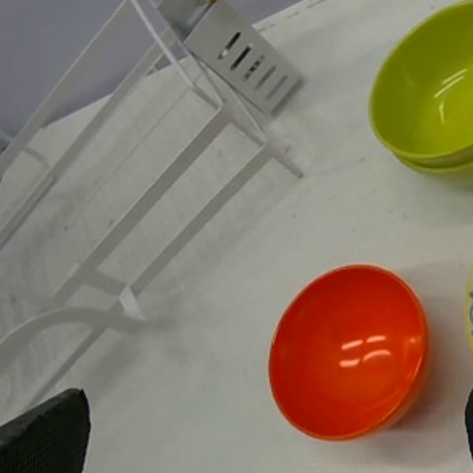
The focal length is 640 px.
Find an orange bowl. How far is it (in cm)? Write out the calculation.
Location: (347, 362)
Edge pixels: (348, 267), (348, 438)
Apparent size = 438 − 267 = 171 px
Physical size ≈ 10.9 cm
Distance from the camera = focal length × physical size / apparent size = 640 × 10.9 / 171 = 40.8 cm
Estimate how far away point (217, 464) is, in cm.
49.5
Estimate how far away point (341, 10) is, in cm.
59.6
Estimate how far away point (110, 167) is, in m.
0.755
